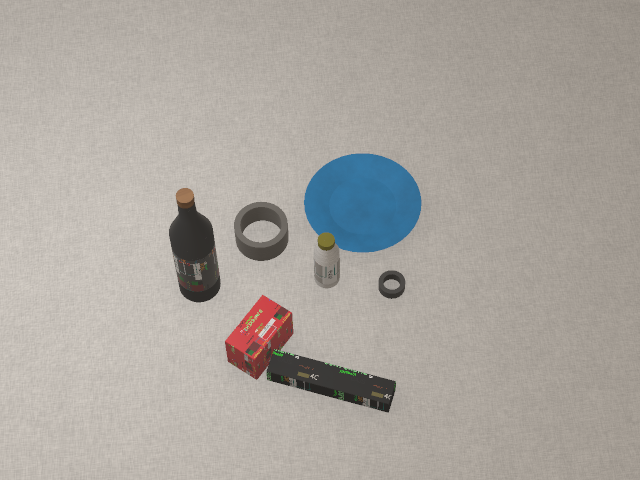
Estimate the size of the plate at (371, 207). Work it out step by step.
Real size ≈ 21.5 cm
Edge pixels: (316, 172), (409, 231)
Size in pixels = √((409 - 316)² + (231 - 172)²) = 110 px
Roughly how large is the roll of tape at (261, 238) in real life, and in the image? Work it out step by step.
Real size ≈ 10.8 cm
Edge pixels: (261, 202), (261, 260)
Size in pixels = 260 - 202 = 58 px
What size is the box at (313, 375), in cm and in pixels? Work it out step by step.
Real size ≈ 22.1 cm
Edge pixels: (269, 364), (392, 397)
Size in pixels = √((392 - 269)² + (397 - 364)²) = 127 px
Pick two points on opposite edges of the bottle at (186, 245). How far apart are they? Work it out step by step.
Real size ≈ 7.4 cm
Edge pixels: (172, 248), (214, 241)
Size in pixels = √((214 - 172)² + (248 - 241)²) = 43 px
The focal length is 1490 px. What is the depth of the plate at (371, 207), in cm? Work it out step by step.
Depth = focal length · real size / size in pixels = 1490 · 21.5 / 110 = 291.2 cm
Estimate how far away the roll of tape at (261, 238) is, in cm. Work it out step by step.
Depth = focal length · real size / size in pixels = 1490 · 10.8 / 58 = 277.4 cm
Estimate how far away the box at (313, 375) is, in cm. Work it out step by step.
Depth = focal length · real size / size in pixels = 1490 · 22.1 / 127 = 259.3 cm
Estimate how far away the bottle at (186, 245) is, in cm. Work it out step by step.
Depth = focal length · real size / size in pixels = 1490 · 7.4 / 43 = 256.4 cm
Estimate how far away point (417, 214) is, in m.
2.78
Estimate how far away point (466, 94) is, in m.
2.94
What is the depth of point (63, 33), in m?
3.03
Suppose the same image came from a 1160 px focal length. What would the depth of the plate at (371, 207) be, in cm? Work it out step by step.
Depth = focal length · real size / size in pixels = 1160 · 21.5 / 110 = 226.7 cm
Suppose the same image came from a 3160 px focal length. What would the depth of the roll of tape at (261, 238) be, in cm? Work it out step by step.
Depth = focal length · real size / size in pixels = 3160 · 10.8 / 58 = 588.4 cm
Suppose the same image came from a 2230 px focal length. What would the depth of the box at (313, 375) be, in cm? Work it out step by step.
Depth = focal length · real size / size in pixels = 2230 · 22.1 / 127 = 388.1 cm
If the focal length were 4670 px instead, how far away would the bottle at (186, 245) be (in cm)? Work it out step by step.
Depth = focal length · real size / size in pixels = 4670 · 7.4 / 43 = 803.7 cm
